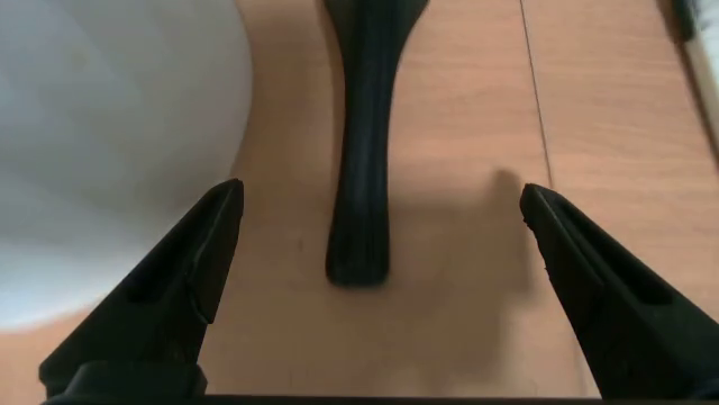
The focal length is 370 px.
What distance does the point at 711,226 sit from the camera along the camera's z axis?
16.1 cm

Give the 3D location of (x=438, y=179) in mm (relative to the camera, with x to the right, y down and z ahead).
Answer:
(37, -10, 166)

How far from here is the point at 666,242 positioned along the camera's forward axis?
0.159 m

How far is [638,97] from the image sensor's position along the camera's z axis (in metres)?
0.175

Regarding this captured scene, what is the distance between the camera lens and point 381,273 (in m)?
0.147

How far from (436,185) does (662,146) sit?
10.8 cm

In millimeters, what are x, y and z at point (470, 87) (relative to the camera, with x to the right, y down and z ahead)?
(54, -55, 176)

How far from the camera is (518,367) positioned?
142 mm

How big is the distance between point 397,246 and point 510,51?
11.3cm

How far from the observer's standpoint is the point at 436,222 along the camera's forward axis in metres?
0.160

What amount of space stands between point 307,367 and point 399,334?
37mm

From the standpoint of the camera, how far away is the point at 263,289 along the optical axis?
14.9cm

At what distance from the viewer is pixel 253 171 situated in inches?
6.41

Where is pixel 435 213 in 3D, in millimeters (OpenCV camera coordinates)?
(34, 5, 162)

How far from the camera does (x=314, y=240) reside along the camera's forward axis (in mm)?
156

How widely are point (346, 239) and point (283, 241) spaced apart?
2.8 centimetres

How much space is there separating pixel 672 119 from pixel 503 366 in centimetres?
14.1

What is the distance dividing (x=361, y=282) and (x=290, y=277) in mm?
29
